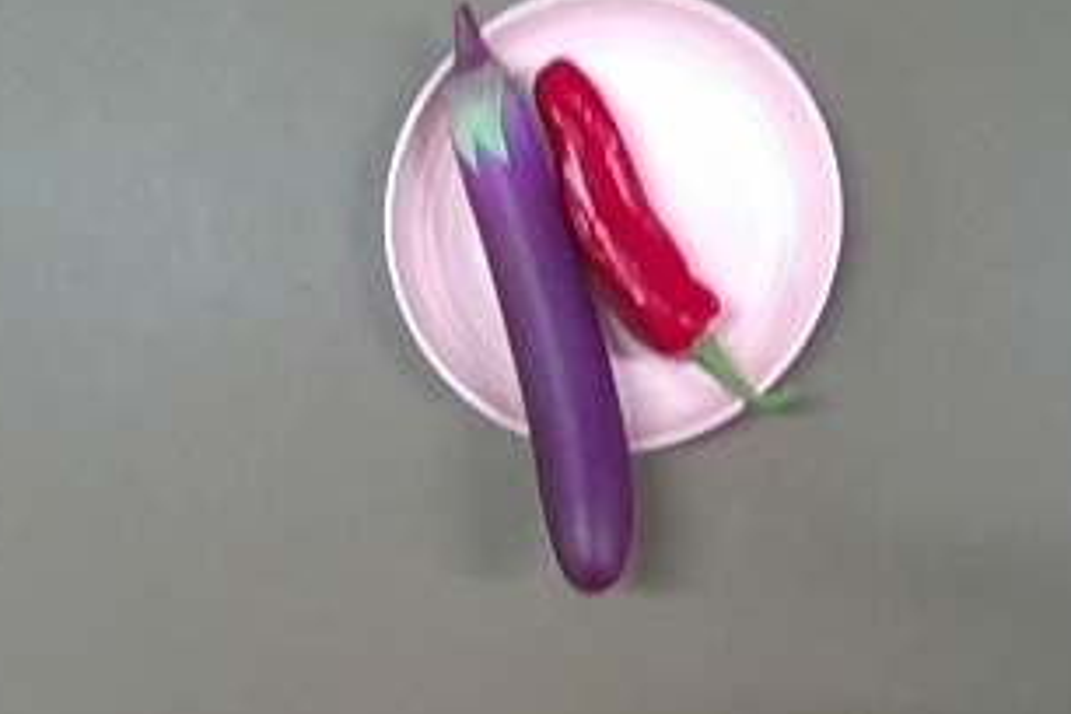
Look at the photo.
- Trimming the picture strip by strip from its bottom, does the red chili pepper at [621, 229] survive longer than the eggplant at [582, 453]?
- yes
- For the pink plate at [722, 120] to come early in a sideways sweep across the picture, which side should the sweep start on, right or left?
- right
